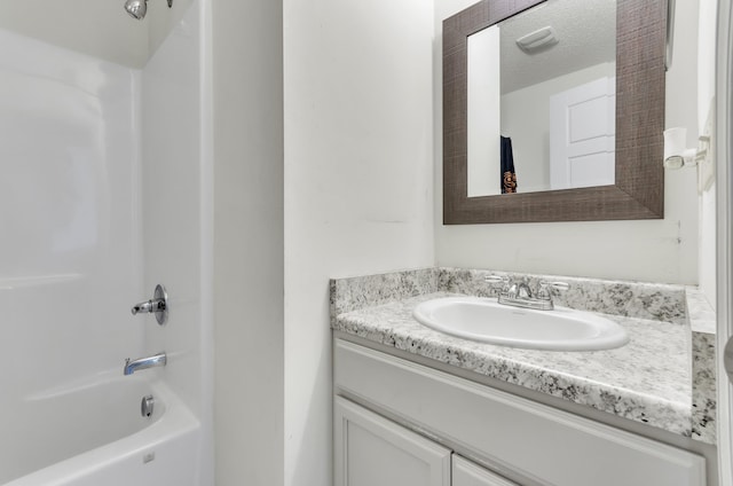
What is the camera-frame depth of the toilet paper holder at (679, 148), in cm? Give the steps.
Edge pixels: (663, 148), (708, 148)
True size across the view ≈ 9.1 cm
Size in the image = 708 − 663 = 45 px
Focal length ≈ 330 px
Distance = focal length × true size ÷ size in the image = 330 × 9.1 ÷ 45 = 66.7 cm
